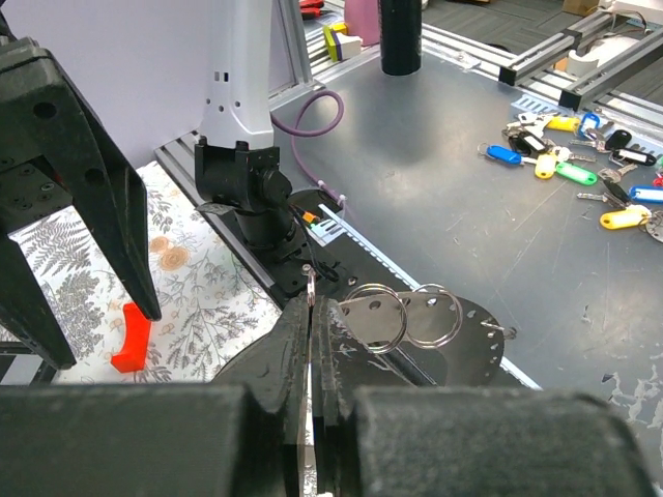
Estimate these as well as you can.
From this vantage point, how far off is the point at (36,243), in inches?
Looks like 24.9 inches.

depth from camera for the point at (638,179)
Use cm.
The camera is 54.6 centimeters from the point at (638,179).

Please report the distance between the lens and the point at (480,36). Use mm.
The camera is 2547 millimeters from the point at (480,36).

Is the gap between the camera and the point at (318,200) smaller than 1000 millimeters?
Yes

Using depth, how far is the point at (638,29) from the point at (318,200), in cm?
Straight line: 63.8 centimeters.

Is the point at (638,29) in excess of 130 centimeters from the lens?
No

